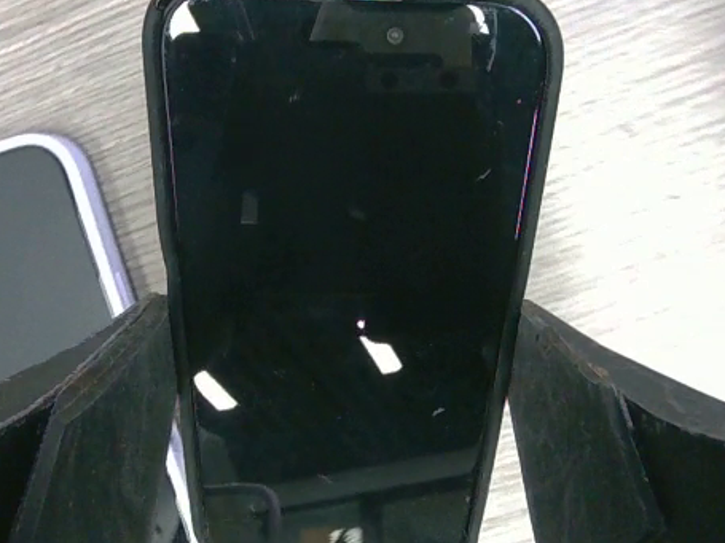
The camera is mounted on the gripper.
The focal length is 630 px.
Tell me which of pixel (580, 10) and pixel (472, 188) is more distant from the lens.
pixel (580, 10)
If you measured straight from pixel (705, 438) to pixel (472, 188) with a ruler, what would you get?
0.07m
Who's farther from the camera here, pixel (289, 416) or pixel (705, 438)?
pixel (289, 416)
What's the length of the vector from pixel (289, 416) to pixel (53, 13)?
0.15m
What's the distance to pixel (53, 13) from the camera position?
0.19m
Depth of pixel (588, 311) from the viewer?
0.20m
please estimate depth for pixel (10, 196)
0.19m
